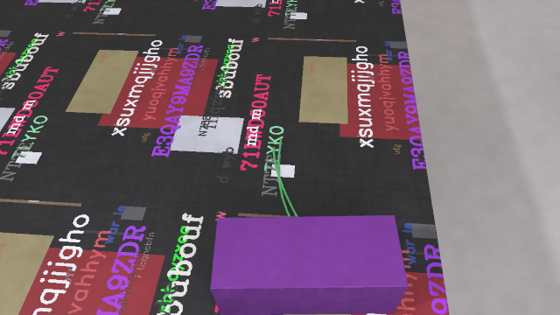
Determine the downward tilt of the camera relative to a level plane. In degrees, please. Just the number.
52

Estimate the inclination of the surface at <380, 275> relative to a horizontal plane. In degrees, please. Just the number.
0

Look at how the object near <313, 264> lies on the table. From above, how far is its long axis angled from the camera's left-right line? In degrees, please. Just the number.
0

